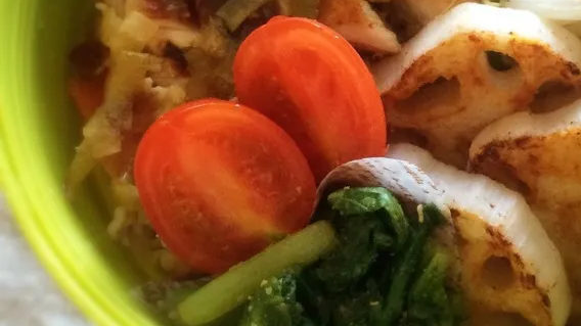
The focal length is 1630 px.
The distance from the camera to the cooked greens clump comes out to 27.8 centimetres.
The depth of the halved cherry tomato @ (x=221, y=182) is 27.6 centimetres.
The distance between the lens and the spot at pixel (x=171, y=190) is 27.9 centimetres.
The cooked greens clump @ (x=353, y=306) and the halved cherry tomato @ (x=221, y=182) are 3.1 centimetres apart.
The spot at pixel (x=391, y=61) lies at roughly 29.4 centimetres from the camera.
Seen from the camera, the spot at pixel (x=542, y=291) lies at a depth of 27.7 centimetres.
